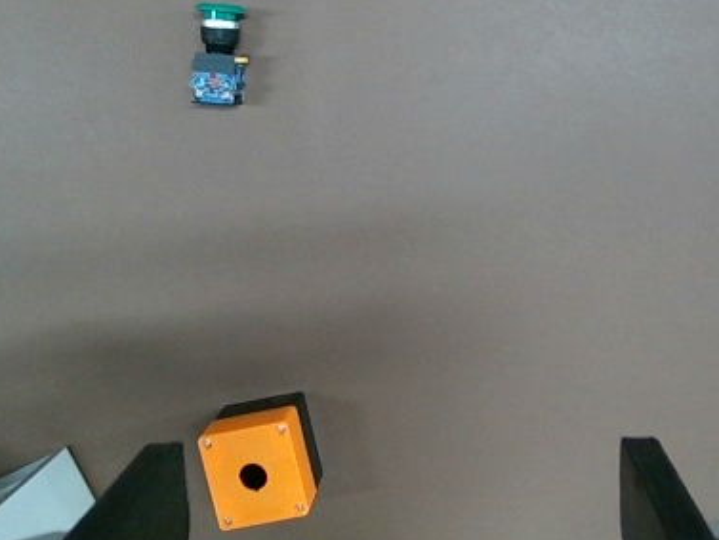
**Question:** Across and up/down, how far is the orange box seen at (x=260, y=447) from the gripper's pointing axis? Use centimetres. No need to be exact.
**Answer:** left: 13, down: 19

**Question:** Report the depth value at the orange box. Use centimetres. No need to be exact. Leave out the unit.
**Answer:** 57

